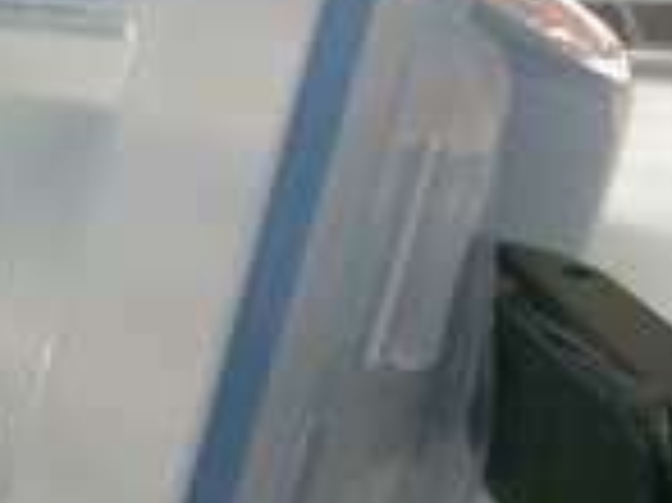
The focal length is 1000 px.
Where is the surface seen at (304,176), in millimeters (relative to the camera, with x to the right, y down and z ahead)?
(-3, -6, 79)

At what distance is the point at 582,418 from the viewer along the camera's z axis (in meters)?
0.086

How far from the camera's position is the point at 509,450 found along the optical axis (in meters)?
0.098

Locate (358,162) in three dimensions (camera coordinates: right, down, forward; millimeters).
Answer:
(1, -7, 79)

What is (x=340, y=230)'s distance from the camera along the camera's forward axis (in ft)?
0.262

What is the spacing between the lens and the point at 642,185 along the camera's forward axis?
39.8 cm

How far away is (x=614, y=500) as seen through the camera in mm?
82

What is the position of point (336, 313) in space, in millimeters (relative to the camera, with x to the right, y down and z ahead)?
(0, 5, 82)

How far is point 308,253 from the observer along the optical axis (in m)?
0.079

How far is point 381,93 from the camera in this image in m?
0.079

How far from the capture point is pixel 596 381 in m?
0.085

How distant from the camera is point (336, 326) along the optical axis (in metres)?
0.082
